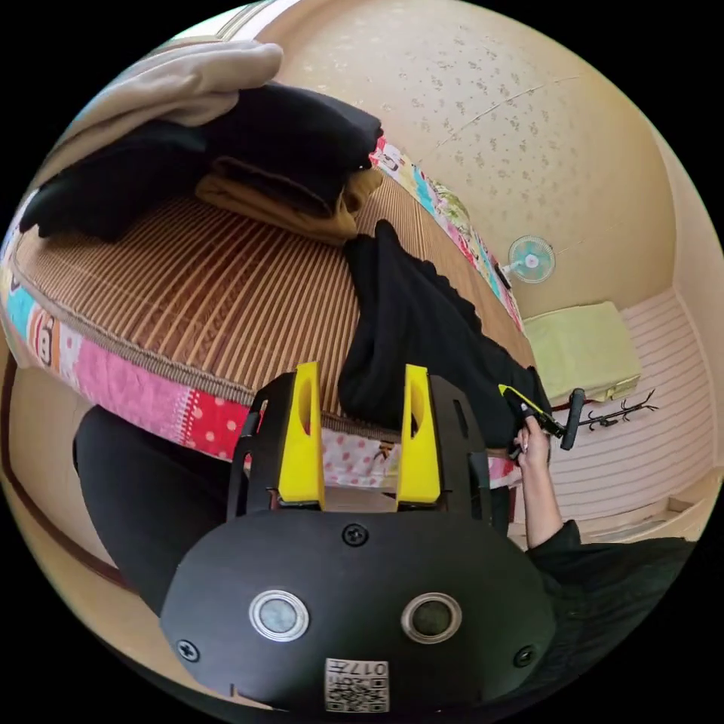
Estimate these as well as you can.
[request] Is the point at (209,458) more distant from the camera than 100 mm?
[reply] yes
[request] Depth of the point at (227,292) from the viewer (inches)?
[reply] I'd estimate 7.6 in.
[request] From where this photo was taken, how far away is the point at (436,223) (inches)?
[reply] It's 30.3 in away.
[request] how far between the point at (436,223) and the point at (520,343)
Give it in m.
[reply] Looks like 0.902 m.
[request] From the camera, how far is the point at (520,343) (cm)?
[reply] Looks like 113.5 cm.
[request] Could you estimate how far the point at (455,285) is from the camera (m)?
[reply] Somewhere near 0.641 m.
